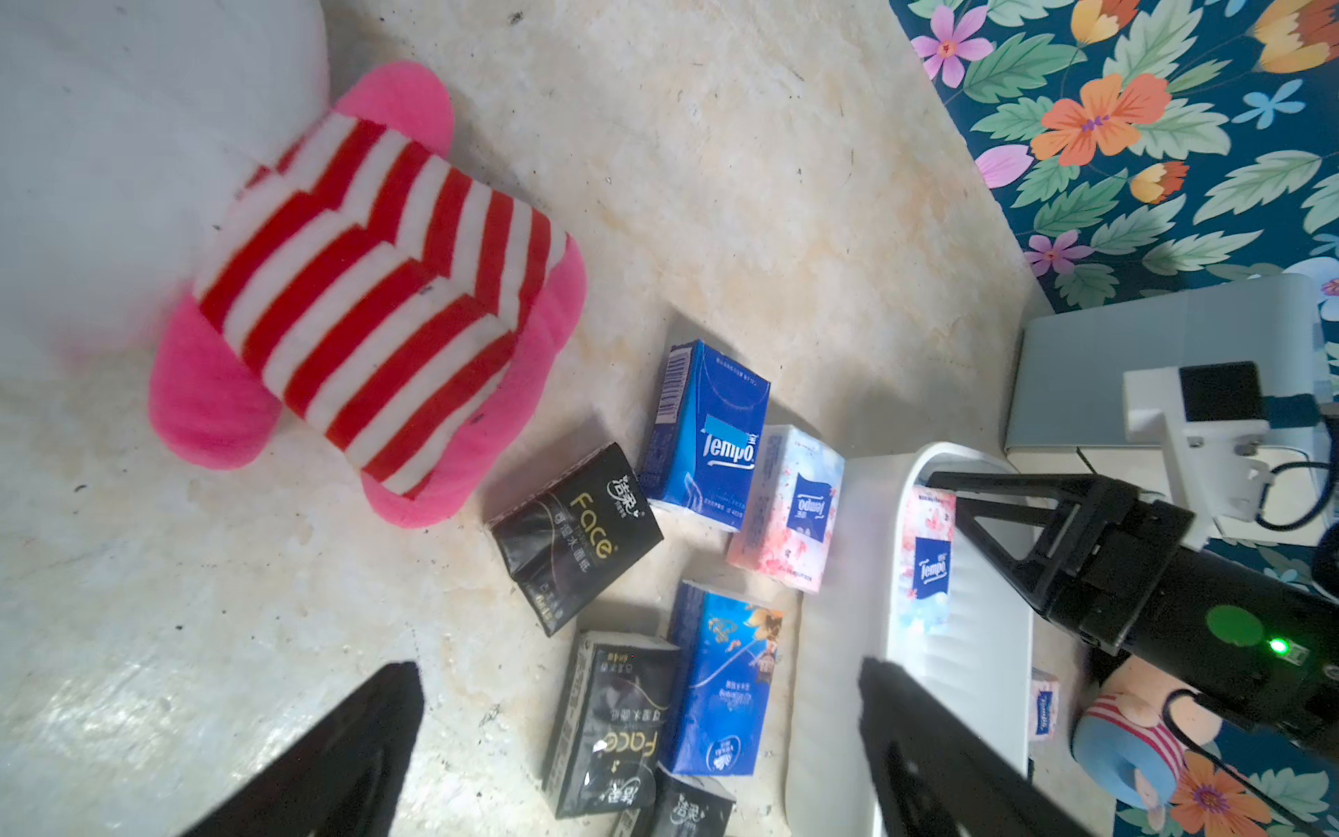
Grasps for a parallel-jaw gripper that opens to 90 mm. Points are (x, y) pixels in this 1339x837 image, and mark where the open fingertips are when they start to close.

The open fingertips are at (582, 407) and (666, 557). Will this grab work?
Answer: Yes

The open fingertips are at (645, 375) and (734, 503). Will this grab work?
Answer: Yes

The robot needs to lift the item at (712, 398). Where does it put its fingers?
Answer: [[596, 423], [711, 548]]

